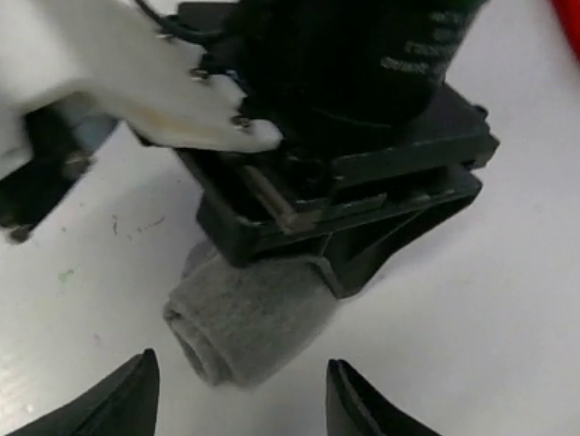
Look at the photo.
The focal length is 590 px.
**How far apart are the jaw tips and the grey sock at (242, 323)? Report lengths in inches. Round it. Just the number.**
3

